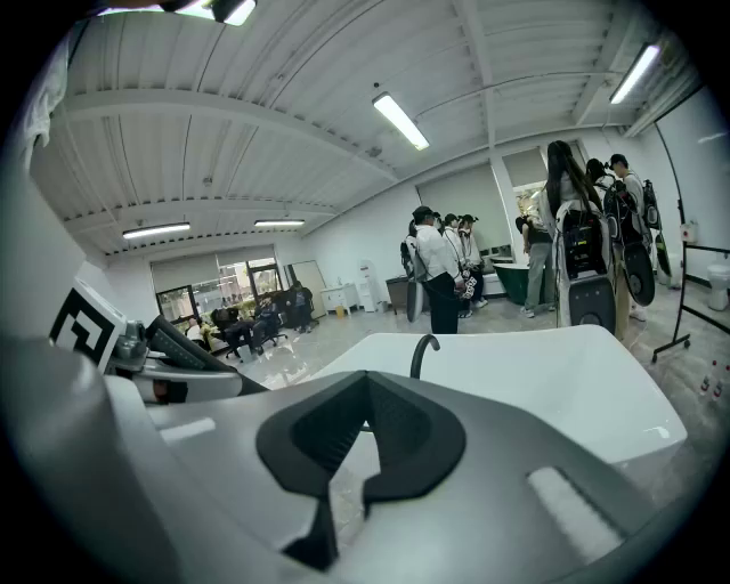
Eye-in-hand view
estimated depth of the spout - 0.37m
sensor-to-point at (x=284, y=189) distance - 2.65m
